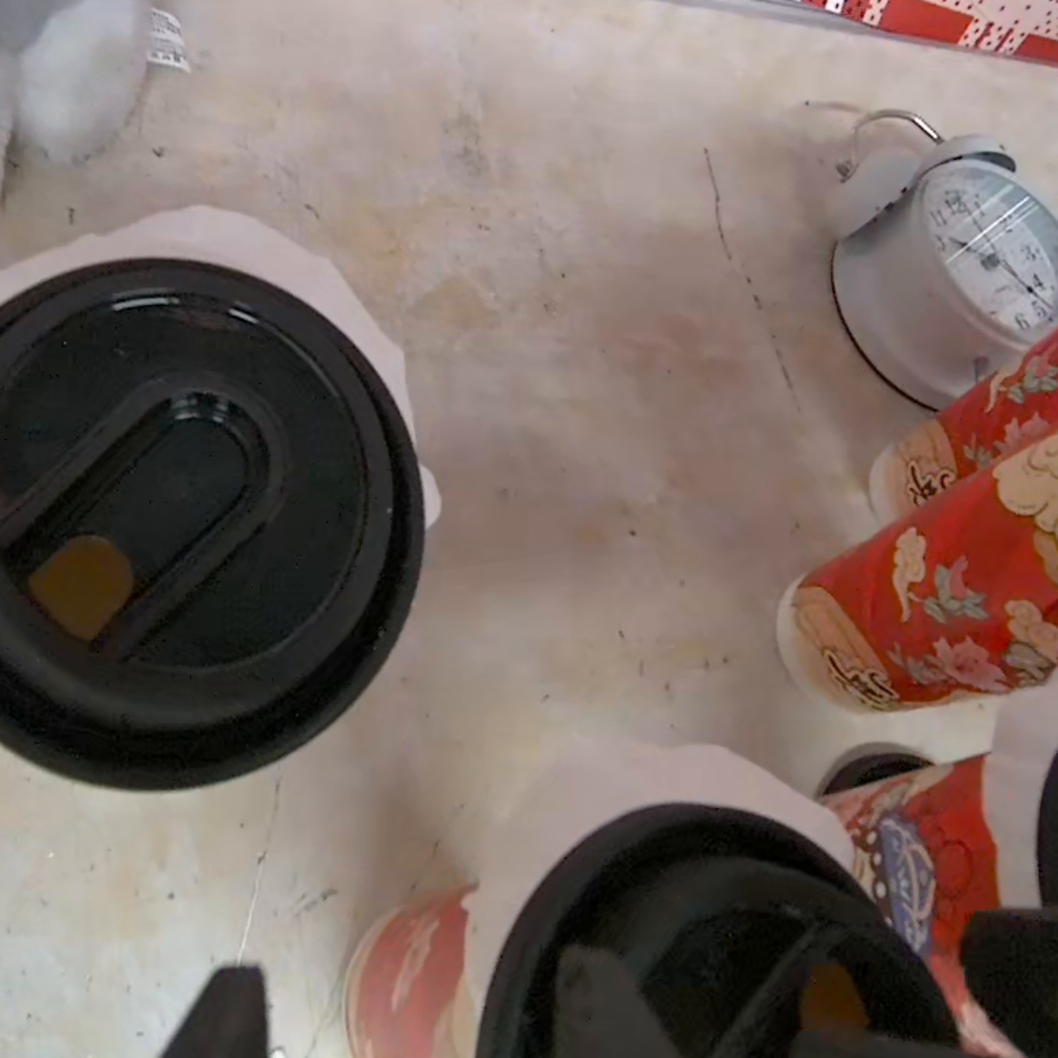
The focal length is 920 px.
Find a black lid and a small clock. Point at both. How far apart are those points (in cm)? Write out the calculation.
Black lid: at (153, 498), depth ≈ 14.9 cm
Small clock: at (956, 259), depth ≈ 44.6 cm
Offset across the image ≈ 32.3 cm
Depth offset = 44.6 - 14.9 = 29.7 cm
Distance = sqrt(offset across the image^2 + depth offset^2) = sqrt(32.3^2 + 29.7^2) = 43.9 cm
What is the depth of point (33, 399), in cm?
14.5
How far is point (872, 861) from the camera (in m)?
0.252
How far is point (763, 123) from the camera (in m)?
0.517
